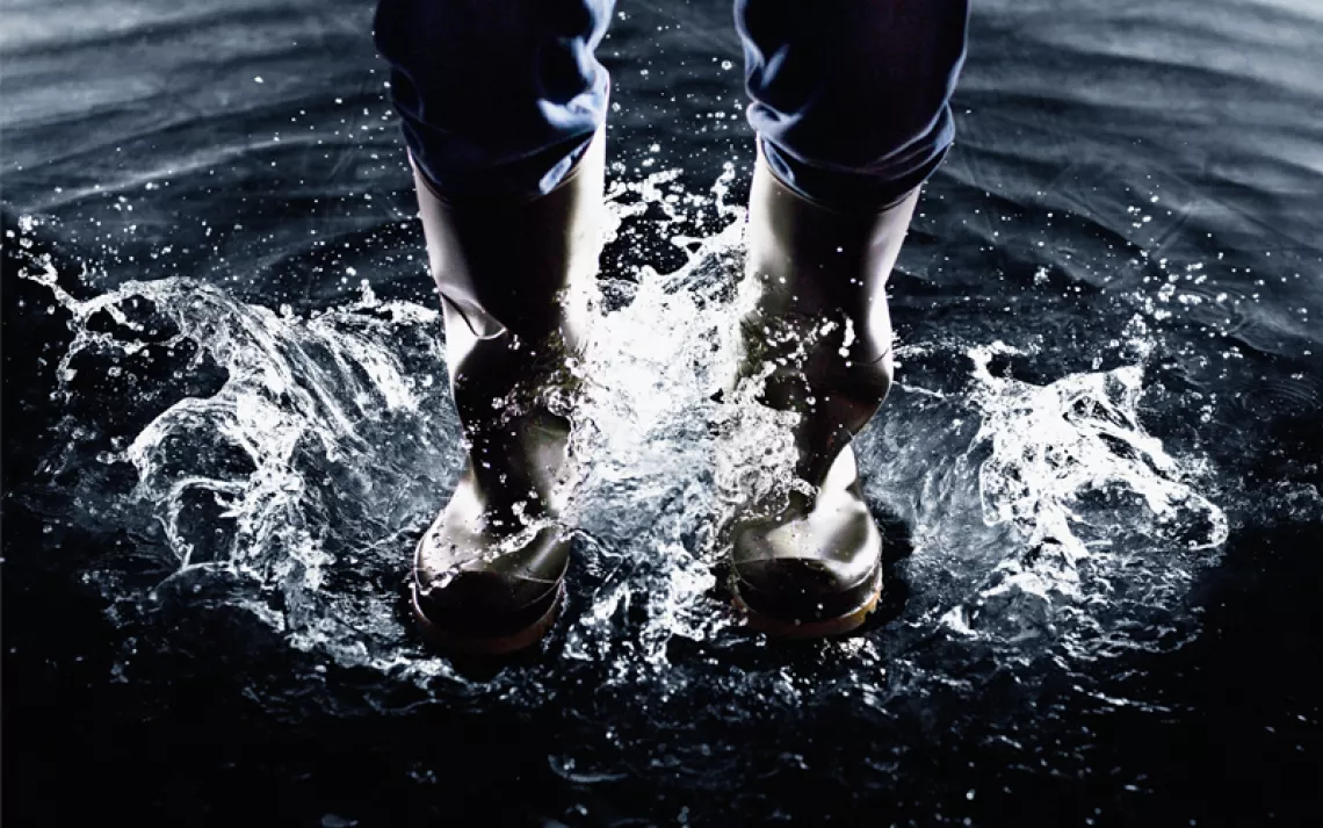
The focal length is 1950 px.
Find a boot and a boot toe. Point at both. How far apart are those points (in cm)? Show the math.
Boot: at (507, 407), depth ≈ 132.4 cm
Boot toe: at (489, 591), depth ≈ 132.2 cm
Gap in the image plane ≈ 12.5 cm
Depth gap = 132.4 - 132.2 = 0.2 cm
Distance = sqrt(gap in the image plane^2 + depth gap^2) = sqrt(12.5^2 + 0.2^2) = 12.5 cm
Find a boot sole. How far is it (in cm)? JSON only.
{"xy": [807, 626], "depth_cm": 135.0}
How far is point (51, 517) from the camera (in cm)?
143.5
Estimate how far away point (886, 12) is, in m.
1.15
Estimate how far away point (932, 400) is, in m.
1.55
